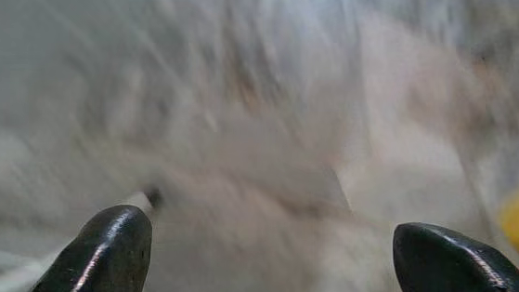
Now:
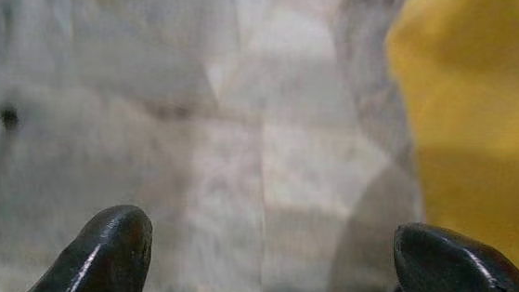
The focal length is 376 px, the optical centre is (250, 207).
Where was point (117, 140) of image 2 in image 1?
[251, 231]
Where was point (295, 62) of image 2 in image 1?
[423, 175]
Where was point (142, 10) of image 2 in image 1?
[282, 117]
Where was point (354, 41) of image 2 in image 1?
[479, 161]
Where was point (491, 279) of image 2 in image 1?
on the gripper
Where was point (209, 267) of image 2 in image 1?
out of view
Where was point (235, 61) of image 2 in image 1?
[365, 169]
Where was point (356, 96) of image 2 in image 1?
[482, 212]
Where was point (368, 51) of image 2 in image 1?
[493, 171]
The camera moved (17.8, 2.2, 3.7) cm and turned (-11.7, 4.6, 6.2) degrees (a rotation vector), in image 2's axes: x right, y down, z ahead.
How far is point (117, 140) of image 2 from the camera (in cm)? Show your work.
In image 1: (251, 231)
Lens distortion: small
Without the rotation = (251, 231) rotated by (11.7, -4.6, -6.2) degrees = (219, 155)
Shift in x = 219 - 117 = 102 px
Pixels from centre = 219 - 250 = -31 px
Depth = (focal length * move right - pixels from centre * move ahead) / shift = (376 * 17.8 - (-31) * 3.7) / 102 = (6692.8 - (-114.7)) / 102 = 6807.5 / 102 = 66.7 cm
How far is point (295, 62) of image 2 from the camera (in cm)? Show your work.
In image 1: (423, 175)
Lens distortion: small
Without the rotation = (423, 175) rotated by (11.7, -4.6, -6.2) degrees = (386, 80)
Shift in x = 386 - 295 = 91 px
Pixels from centre = 386 - 250 = 136 px
Depth = (focal length * move right - pixels from centre * move ahead) / shift = (376 * 17.8 - 136 * 3.7) / 91 = (6692.8 - 503.2) / 91 = 6189.6 / 91 = 68.0 cm
